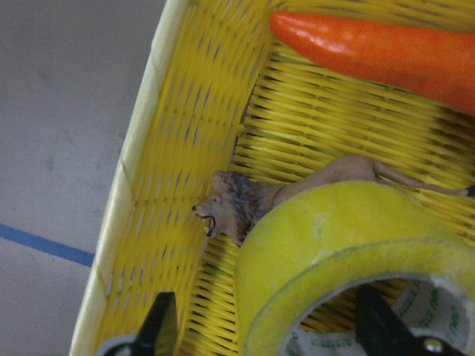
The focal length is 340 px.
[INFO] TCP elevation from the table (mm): 51
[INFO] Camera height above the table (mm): 204
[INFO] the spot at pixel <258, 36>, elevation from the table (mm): 17
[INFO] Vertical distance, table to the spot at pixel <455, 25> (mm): 16
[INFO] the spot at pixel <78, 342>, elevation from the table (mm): 71
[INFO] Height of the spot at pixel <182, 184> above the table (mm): 36
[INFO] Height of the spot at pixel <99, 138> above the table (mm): 0
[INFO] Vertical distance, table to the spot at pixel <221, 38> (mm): 38
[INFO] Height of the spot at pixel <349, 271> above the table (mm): 85
